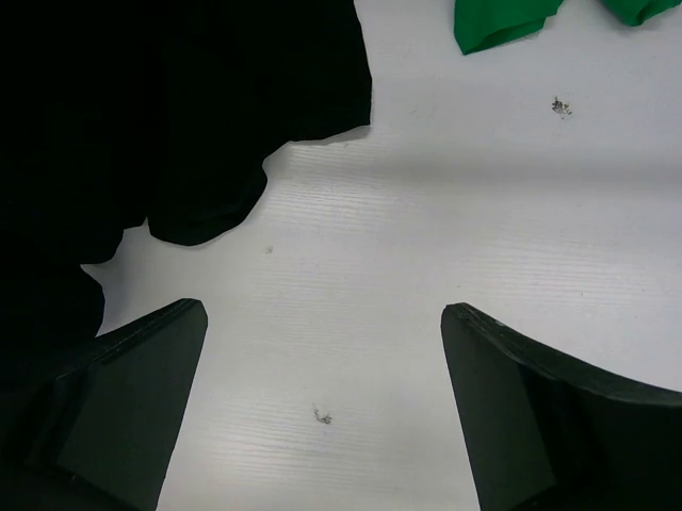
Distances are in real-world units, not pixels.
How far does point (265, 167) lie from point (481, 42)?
0.747ft

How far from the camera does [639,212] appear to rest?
0.370m

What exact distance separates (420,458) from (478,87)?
34.2cm

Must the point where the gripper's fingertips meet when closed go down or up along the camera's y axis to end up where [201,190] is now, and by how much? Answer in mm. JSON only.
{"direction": "up", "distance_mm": 78}

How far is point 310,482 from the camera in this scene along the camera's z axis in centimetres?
37.6

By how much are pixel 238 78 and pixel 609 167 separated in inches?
13.27

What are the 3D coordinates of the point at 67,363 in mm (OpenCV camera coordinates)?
(-56, 21, 86)

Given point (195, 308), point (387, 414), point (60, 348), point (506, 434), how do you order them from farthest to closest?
1. point (387, 414)
2. point (60, 348)
3. point (195, 308)
4. point (506, 434)

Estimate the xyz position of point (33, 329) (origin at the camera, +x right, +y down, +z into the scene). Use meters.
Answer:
(-0.208, 0.046, 0.282)

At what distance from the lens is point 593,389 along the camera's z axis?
0.230 ft

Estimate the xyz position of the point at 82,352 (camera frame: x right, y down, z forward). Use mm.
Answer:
(-57, 20, 93)

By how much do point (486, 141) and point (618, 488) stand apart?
36.3 cm

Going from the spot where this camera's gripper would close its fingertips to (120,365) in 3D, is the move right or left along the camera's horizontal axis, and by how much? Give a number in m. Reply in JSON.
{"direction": "left", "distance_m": 0.043}

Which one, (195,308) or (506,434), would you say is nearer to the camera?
(506,434)

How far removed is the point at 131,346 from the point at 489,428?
91mm

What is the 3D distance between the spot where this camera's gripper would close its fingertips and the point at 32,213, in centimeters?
20.7

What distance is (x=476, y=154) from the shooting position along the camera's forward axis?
1.248 feet

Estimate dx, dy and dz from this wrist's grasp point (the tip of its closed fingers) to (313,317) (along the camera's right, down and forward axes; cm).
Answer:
(-1.6, 3.4, 23.3)

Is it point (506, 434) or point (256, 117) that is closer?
point (506, 434)

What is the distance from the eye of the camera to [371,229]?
383 millimetres

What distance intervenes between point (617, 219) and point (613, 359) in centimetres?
12.5

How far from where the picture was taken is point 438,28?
386 mm

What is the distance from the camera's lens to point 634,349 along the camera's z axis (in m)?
0.366

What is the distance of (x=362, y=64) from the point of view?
38.2 centimetres

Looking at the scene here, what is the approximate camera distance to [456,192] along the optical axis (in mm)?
380

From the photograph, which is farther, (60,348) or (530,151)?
(530,151)

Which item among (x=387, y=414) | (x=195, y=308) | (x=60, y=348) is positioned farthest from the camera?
(x=387, y=414)
